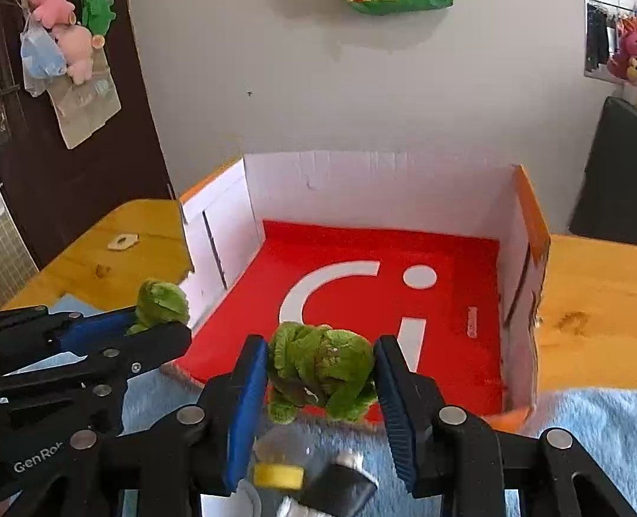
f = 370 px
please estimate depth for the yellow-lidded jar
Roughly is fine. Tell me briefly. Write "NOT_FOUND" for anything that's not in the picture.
The yellow-lidded jar lies at roughly 7in from the camera.
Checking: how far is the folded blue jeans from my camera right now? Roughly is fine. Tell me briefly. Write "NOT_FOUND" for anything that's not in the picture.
NOT_FOUND
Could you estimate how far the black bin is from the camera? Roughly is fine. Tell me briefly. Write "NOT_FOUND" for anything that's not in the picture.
NOT_FOUND
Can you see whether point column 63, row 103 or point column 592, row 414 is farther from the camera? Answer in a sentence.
Of point column 63, row 103 and point column 592, row 414, the one with the larger depth is point column 63, row 103.
